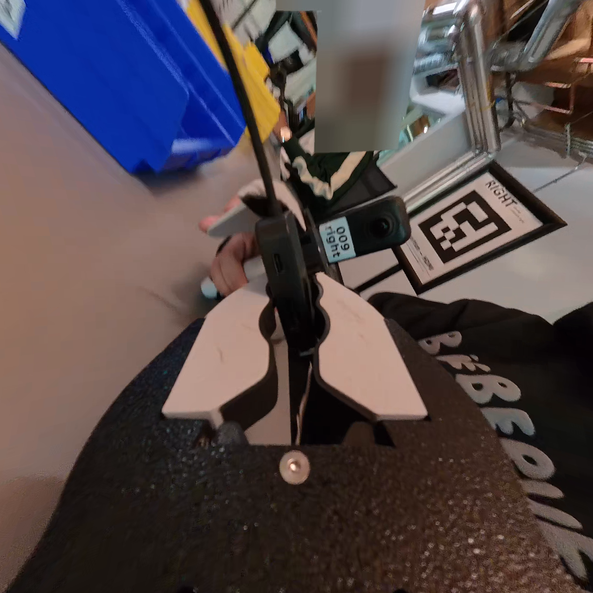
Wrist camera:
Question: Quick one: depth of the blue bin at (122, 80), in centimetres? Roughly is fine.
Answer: approx. 20 cm

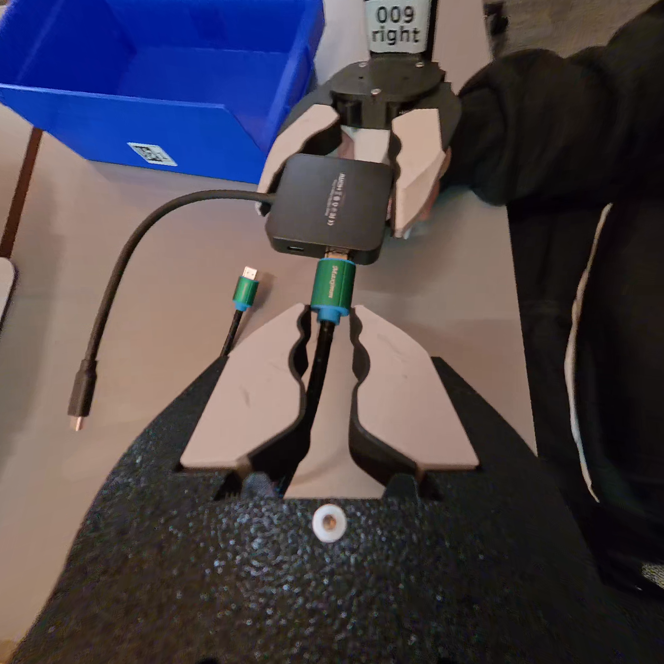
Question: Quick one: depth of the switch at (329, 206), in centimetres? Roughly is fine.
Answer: approx. 14 cm

